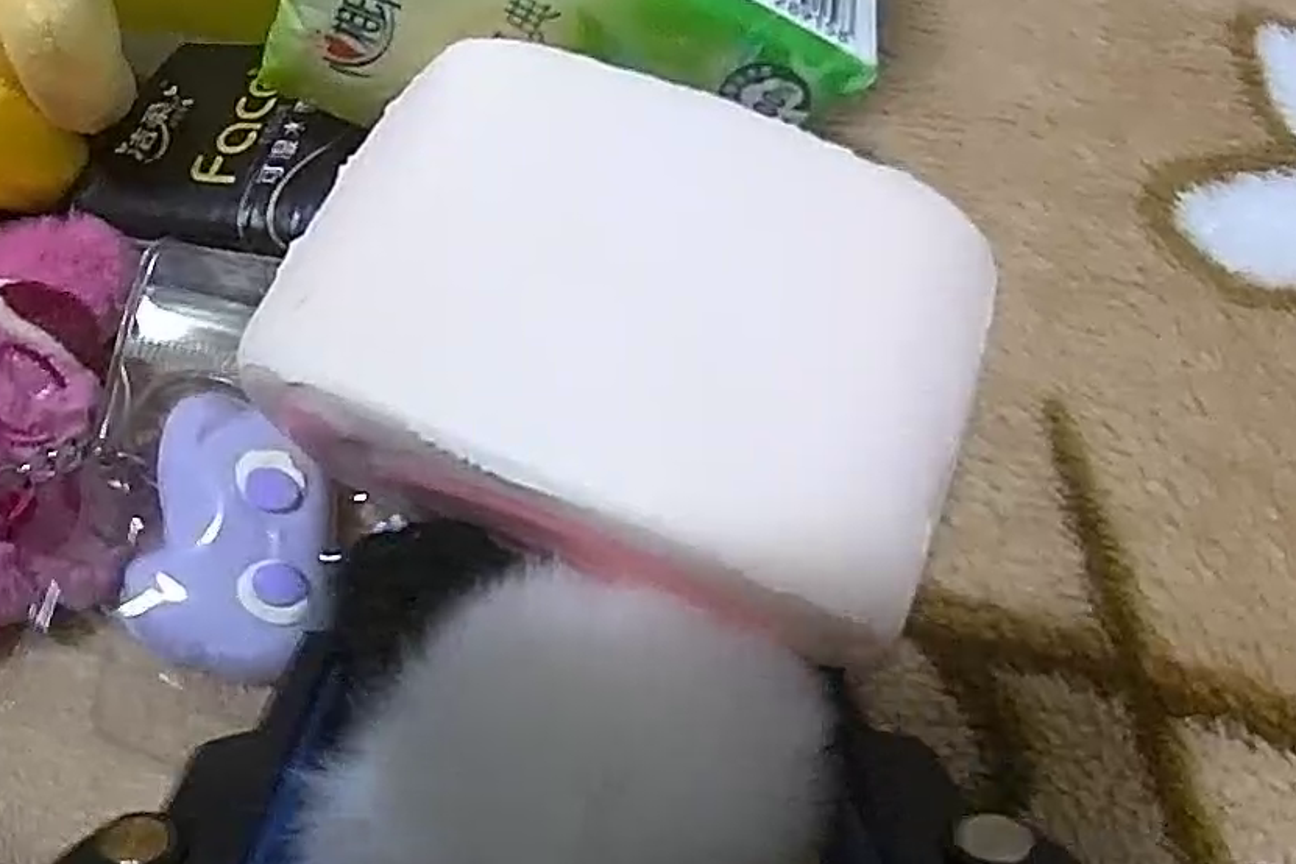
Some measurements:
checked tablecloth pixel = not in the image
black pack (x, y) = column 226, row 152
small lilac keychain toy (x, y) = column 244, row 545
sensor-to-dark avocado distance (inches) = dark avocado not visible
